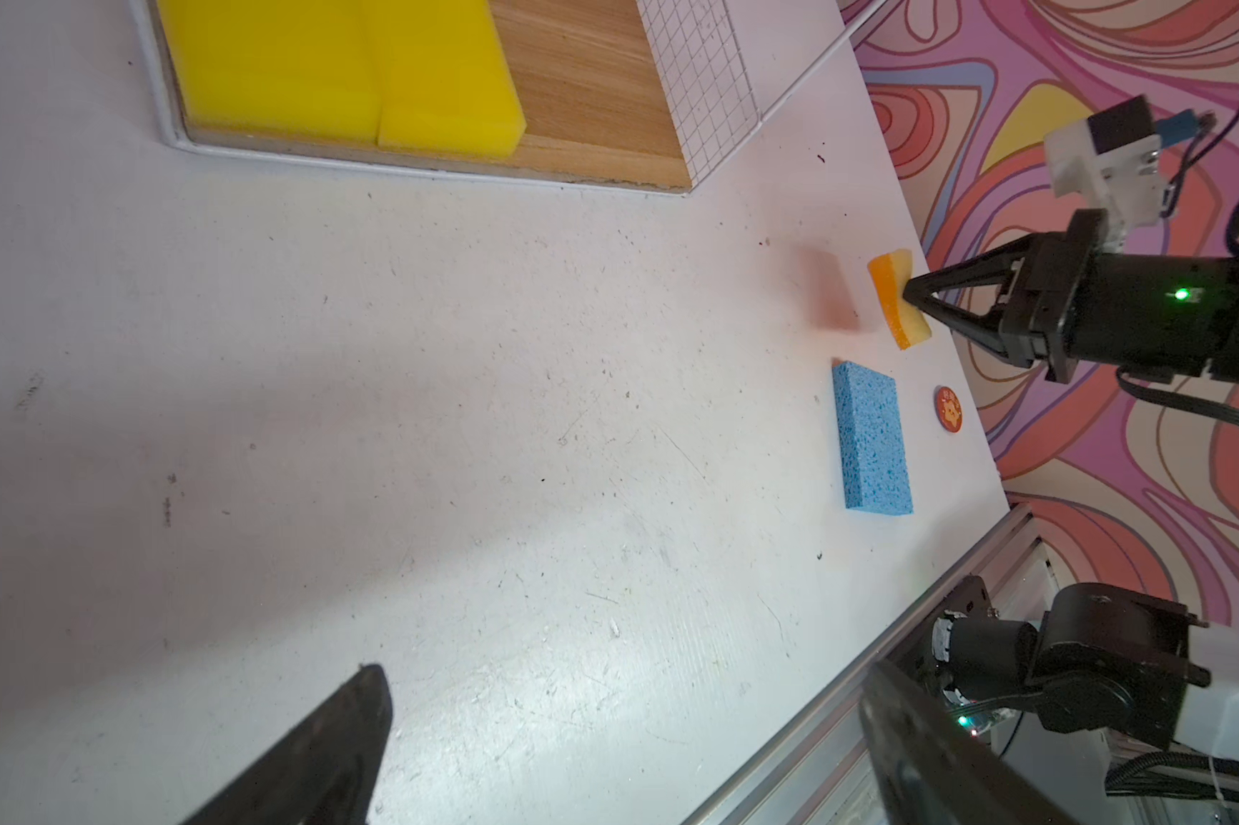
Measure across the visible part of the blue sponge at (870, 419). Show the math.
Actual size ≈ 12.1 cm
Opposite edges: (865, 368), (880, 513)
Size in pixels = √((880 - 865)² + (513 - 368)²) = 146 px
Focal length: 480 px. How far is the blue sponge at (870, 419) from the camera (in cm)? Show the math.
Depth = focal length · actual size / size in pixels = 480 · 12.1 / 146 = 39.8 cm
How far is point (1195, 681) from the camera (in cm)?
28.6
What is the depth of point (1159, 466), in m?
0.516
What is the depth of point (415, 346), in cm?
23.7
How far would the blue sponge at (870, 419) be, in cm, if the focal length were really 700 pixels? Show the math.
Depth = focal length · actual size / size in pixels = 700 · 12.1 / 146 = 58.0 cm
